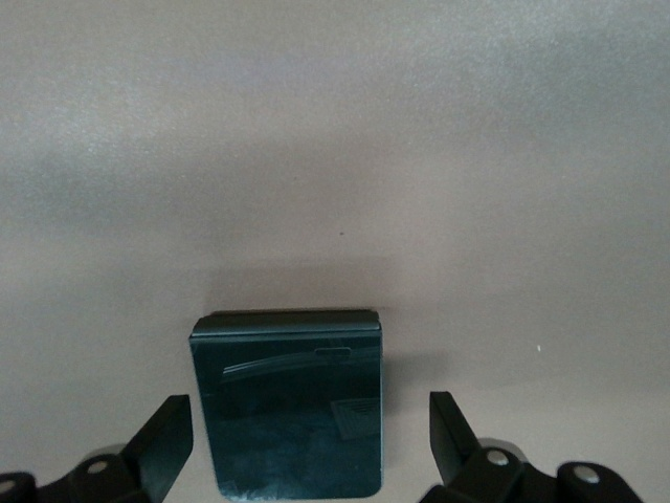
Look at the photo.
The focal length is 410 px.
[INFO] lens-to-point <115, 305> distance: 16.0 cm
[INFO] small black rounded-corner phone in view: true
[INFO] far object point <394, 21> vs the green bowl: no green bowl in this image
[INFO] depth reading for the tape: can't see any tape
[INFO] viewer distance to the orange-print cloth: no orange-print cloth visible
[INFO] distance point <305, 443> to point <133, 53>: 15.3 cm
